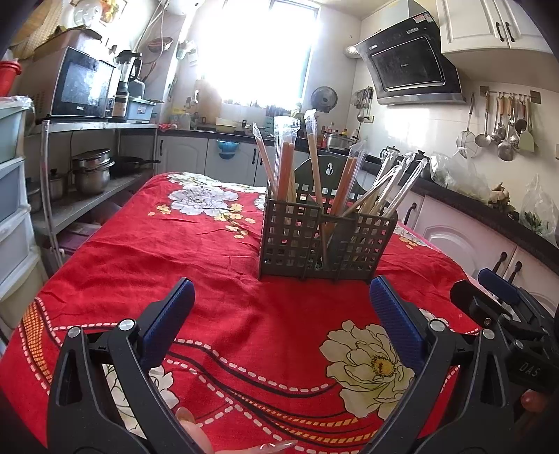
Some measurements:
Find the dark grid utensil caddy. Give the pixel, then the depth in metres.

(325,240), 0.270 m

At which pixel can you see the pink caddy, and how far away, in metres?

I'd need a view that shows the pink caddy, and this one doesn't.

